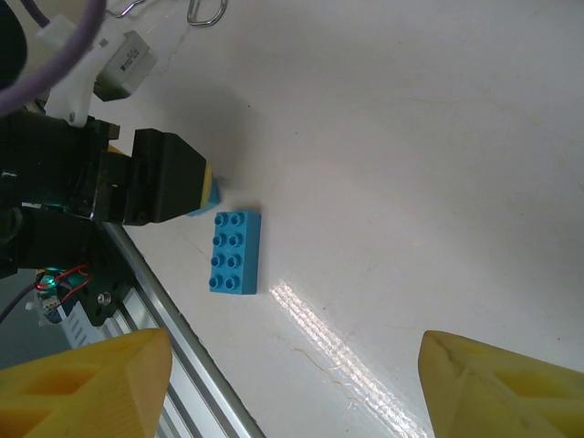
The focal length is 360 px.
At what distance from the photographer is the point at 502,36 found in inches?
8.75

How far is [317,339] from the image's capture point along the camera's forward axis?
250mm

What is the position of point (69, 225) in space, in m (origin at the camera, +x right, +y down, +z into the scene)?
(-0.225, 0.007, 0.363)

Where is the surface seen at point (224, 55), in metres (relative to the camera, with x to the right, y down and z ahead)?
(-0.063, -0.158, 0.344)

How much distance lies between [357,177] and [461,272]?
92mm

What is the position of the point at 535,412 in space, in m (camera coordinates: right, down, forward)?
(0.040, 0.031, 0.057)

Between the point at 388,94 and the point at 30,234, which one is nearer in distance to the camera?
the point at 388,94

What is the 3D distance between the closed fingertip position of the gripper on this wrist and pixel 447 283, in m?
0.153

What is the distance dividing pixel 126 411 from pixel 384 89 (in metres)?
0.248

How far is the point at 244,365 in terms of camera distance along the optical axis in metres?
0.276

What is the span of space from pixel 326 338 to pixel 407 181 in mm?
120

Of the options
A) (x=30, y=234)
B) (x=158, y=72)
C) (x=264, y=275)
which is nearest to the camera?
(x=264, y=275)

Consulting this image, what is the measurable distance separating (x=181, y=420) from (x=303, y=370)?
12.9 centimetres

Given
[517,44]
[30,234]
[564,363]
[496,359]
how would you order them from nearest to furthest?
[496,359], [564,363], [517,44], [30,234]

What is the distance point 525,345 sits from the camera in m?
0.191

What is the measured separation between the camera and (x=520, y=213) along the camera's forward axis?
0.202 meters

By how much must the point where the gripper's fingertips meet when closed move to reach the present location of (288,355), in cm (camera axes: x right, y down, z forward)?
(-0.2, 6.5, 16.5)

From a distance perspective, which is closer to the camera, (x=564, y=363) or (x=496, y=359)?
(x=496, y=359)

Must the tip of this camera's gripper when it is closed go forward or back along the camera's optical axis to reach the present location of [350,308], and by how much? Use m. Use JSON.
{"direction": "forward", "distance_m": 0.148}

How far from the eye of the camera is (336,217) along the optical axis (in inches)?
10.16

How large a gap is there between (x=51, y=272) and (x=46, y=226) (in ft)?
0.223

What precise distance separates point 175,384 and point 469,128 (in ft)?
0.997

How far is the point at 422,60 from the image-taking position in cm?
24.6

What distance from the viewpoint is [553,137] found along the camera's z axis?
20.0cm

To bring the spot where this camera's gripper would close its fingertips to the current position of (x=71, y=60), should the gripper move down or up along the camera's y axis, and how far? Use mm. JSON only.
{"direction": "up", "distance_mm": 102}

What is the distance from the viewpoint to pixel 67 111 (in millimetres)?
225

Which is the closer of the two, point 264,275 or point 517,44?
point 517,44
